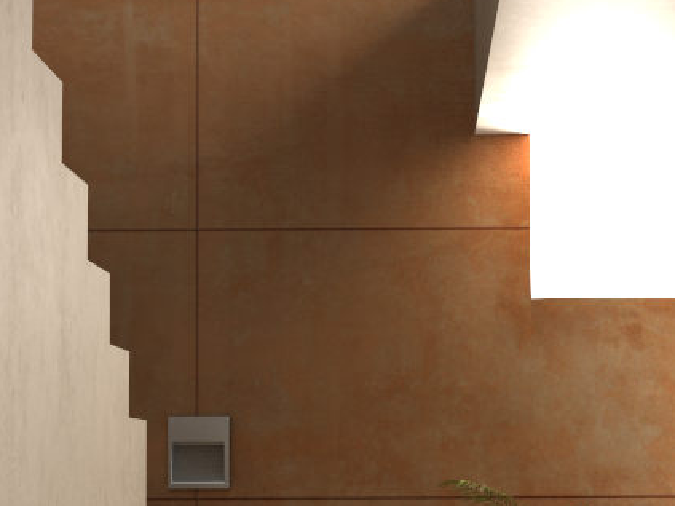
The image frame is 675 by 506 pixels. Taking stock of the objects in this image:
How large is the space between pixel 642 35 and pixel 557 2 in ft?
1.31

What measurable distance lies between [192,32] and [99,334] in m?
2.04

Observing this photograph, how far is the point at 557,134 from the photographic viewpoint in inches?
204

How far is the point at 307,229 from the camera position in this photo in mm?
5166

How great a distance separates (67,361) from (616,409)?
8.03ft

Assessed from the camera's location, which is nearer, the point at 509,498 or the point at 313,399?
the point at 509,498

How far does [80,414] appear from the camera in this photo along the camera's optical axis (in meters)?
3.29

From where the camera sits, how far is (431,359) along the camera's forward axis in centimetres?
508

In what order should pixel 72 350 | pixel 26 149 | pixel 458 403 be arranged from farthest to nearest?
1. pixel 458 403
2. pixel 72 350
3. pixel 26 149

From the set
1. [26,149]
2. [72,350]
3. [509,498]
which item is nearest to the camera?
[26,149]

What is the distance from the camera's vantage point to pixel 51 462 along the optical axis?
303cm

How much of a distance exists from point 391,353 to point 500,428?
0.47m

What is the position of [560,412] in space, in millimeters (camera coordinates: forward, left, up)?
(5021, -802, -572)

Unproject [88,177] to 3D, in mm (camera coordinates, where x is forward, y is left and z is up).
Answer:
(5236, 901, 267)

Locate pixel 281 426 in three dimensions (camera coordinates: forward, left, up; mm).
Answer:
(5067, 201, -625)

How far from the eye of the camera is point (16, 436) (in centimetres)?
277

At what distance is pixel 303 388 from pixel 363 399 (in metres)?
0.22

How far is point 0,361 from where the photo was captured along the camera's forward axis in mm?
2677

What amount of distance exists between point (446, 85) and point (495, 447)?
1.33 meters

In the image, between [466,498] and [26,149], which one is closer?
[26,149]

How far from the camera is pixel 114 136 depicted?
5254mm

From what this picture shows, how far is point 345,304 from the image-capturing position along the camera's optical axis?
5.12 metres

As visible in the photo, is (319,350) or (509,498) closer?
(509,498)
